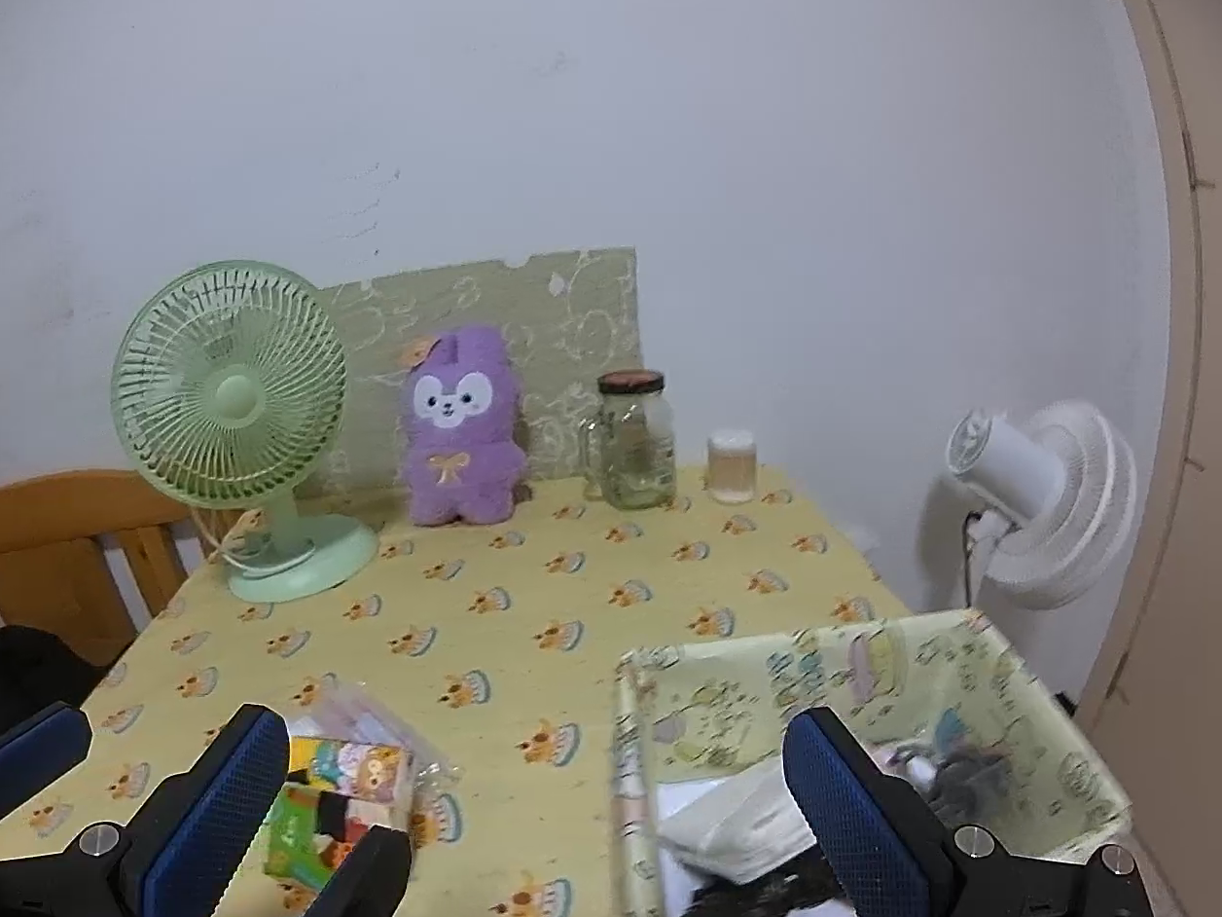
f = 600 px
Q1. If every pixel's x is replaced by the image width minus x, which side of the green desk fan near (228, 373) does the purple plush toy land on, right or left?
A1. Left

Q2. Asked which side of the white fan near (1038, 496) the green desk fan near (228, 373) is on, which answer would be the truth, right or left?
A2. Left

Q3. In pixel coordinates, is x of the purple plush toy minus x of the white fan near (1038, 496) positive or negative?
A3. Negative

